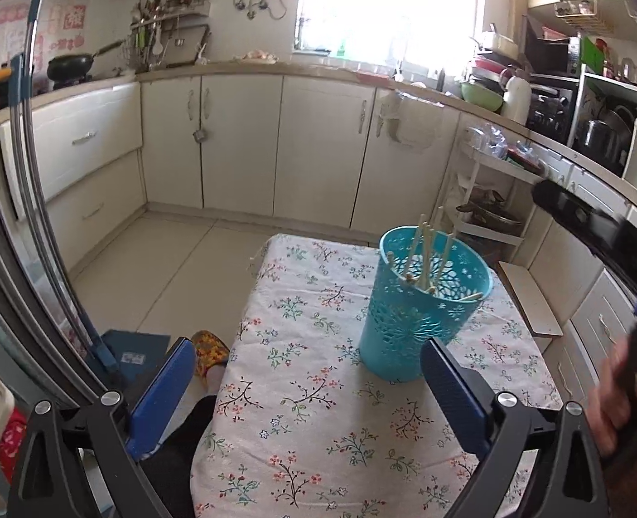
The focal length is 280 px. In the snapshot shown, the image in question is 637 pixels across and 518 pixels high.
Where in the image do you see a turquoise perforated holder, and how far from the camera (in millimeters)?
(422, 307), 236 millimeters

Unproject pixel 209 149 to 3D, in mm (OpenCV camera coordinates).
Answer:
(-494, -501, 1136)

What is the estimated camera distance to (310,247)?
0.53 metres

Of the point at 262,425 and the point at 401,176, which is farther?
the point at 401,176

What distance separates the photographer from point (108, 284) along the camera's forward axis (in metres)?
0.91

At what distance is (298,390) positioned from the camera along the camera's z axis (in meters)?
0.30

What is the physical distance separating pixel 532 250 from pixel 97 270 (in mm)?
1868

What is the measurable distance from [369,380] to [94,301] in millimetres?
1060

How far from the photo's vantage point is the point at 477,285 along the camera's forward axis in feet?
0.92

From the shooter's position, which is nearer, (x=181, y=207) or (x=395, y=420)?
(x=395, y=420)

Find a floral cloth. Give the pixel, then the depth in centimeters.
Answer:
[309,420], 26.6 centimeters

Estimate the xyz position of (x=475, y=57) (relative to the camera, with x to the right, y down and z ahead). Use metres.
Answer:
(0.831, -1.039, 0.992)

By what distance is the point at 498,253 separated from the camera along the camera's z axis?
3.582 ft

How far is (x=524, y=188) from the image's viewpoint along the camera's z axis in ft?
3.16

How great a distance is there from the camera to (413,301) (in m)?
0.24

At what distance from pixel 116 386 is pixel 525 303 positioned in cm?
121.7

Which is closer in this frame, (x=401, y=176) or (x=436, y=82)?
(x=401, y=176)

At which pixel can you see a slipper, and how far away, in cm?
[211,348], 68.6 cm

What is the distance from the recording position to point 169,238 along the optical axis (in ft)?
3.95

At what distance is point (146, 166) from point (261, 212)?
67.7 cm
